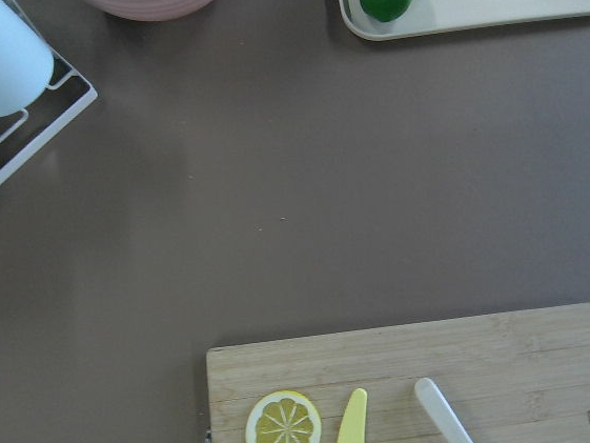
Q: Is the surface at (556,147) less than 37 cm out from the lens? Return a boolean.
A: False
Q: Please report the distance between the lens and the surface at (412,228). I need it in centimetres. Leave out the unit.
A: 44.2
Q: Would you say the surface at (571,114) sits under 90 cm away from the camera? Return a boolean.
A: True
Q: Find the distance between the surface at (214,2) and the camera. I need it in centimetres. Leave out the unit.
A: 48.5
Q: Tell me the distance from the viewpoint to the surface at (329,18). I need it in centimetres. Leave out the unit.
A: 48.8
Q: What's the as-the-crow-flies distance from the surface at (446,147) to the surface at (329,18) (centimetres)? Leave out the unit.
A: 17.1
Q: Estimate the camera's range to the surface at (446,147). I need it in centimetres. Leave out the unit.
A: 46.3
